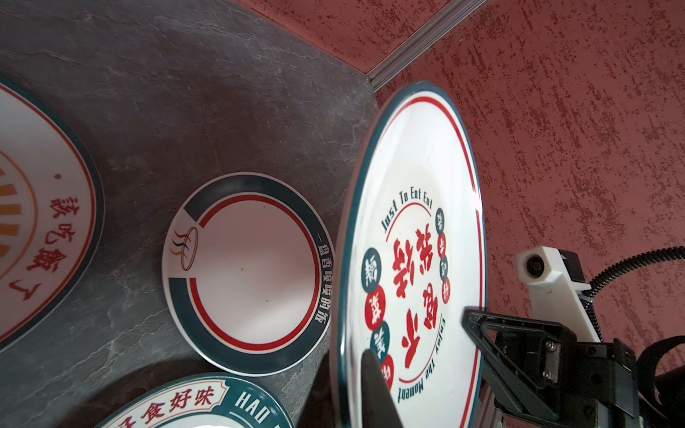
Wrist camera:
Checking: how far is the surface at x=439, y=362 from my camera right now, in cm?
17.8 centimetres
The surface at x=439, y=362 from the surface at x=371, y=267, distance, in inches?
4.5 inches
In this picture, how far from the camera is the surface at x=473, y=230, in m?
0.210 metres
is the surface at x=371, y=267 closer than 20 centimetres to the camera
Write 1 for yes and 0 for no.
1
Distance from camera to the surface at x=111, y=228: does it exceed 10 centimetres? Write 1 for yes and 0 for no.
1
